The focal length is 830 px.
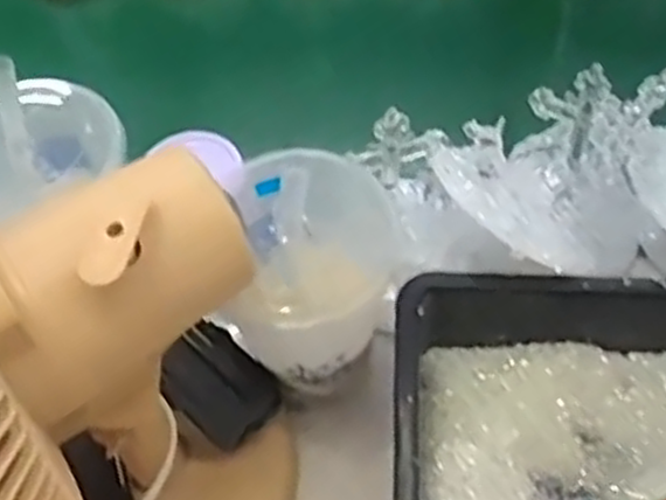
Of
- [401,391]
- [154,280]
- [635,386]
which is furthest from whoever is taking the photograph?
[635,386]

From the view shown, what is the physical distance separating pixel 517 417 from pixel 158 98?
0.66 m

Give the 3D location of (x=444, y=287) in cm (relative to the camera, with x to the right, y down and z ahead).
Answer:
(6.8, 2.1, 50.9)

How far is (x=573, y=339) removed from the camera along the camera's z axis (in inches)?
21.84

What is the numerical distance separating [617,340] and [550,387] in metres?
0.06

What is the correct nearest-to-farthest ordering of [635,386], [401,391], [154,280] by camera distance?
[154,280] < [401,391] < [635,386]

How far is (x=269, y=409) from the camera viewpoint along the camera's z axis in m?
0.53

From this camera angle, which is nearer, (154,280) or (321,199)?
(154,280)

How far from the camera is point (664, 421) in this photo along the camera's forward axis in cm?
54.0

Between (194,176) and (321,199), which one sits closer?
(194,176)

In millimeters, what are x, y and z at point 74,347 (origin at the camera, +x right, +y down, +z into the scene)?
(-104, 38, 343)

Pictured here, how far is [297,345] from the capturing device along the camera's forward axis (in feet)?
1.64

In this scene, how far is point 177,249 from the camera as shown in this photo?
365mm

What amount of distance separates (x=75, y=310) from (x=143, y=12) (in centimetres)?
66.8

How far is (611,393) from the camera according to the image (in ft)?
1.81

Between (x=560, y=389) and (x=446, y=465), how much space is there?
0.09 m

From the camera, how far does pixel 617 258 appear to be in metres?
0.60

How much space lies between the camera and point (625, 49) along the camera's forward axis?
35.52 inches

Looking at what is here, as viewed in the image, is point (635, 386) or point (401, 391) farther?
point (635, 386)

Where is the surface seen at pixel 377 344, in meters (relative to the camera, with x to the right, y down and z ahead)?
(0.032, 0.062, 0.586)

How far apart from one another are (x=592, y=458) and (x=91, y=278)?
1.147 ft

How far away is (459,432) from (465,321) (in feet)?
0.22

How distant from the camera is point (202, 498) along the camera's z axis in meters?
0.53
